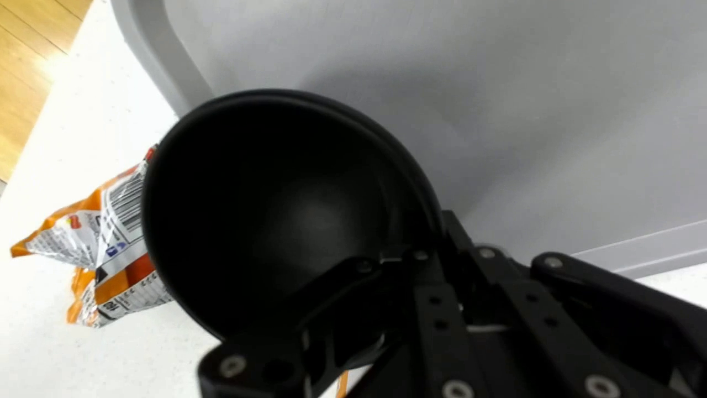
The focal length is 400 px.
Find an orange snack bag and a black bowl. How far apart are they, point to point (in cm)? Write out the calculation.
Orange snack bag: pixel (122, 237), depth: about 24.8 cm
Black bowl: pixel (265, 193), depth: about 20.1 cm
Gap across the image: about 10.2 cm
Depth gap = 24.8 - 20.1 = 4.7 cm
Total distance = sqrt(gap across the image^2 + depth gap^2) = sqrt(10.2^2 + 4.7^2) = 11.2 cm
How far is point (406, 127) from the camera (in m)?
0.24
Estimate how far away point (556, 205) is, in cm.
25.5
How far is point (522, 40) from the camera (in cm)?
20.8
